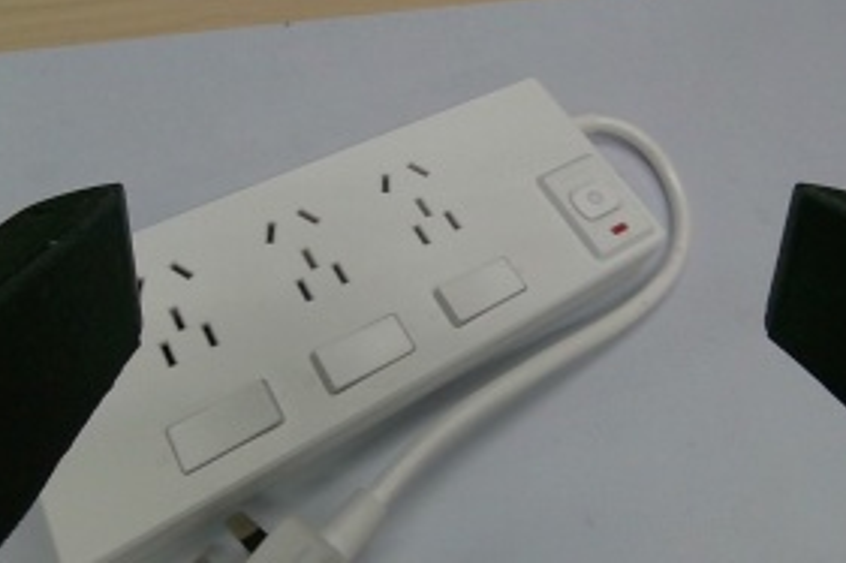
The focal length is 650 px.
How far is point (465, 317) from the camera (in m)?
0.20
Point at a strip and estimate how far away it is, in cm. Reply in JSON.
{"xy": [374, 293], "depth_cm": 20.7}
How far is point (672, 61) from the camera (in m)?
0.32
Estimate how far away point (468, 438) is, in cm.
21.2
